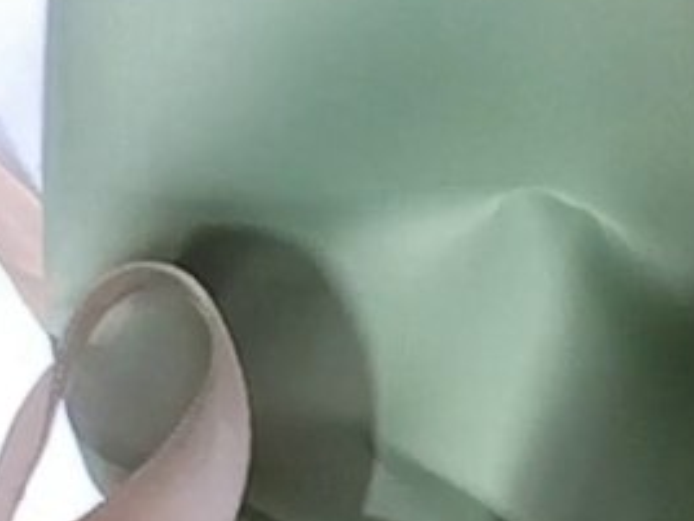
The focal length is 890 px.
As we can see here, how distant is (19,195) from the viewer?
25.0 centimetres

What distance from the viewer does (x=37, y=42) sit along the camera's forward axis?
250mm

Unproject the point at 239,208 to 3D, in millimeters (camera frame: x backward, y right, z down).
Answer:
(-113, -14, -6)

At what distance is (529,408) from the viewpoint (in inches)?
4.04

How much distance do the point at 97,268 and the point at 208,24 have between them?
43mm

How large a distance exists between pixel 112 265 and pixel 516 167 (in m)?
0.06

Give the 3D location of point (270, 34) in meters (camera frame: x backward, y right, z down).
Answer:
(-0.096, -0.009, -0.025)

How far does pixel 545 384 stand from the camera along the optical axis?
10.2 cm

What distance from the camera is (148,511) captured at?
105mm

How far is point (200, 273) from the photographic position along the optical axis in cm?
11.8

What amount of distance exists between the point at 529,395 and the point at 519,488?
12mm

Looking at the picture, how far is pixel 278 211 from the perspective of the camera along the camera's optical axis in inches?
4.43

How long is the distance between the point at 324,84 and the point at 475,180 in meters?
0.02

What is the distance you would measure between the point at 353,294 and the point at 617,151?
3.9cm

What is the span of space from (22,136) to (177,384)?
0.16 metres

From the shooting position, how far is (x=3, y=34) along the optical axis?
0.860 feet

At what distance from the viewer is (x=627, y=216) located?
0.10 m

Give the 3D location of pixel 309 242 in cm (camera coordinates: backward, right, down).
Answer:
(-11.4, -0.5, -0.2)
